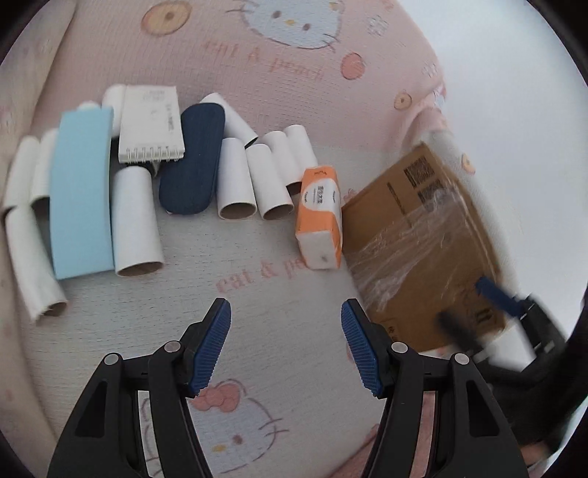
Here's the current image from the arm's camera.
Tell me how far it is between the surface at (253, 186) and the orange tissue pack at (319, 217).
roughly 9.7 cm
Depth comparison between the orange tissue pack at (319, 217) and the surface at (253, 186): which is farther?
the surface at (253, 186)
In this picture, how far from the camera is the surface at (434, 369)?
roughly 6.2 cm
distance camera the soft pink cartoon-cat blanket at (257, 265)
roughly 25.4 cm
Give me the depth of the surface at (411, 108).
roughly 44.5 cm
how far is the surface at (211, 171) from the soft pink cartoon-cat blanket at (257, 265) in real life
roughly 11.5 cm
Determine the distance from the surface at (314, 233) to the surface at (411, 108).
roughly 49.7 cm
Measure how far the surface at (279, 223) and the surface at (128, 335) are from each other.
roughly 22.2 cm
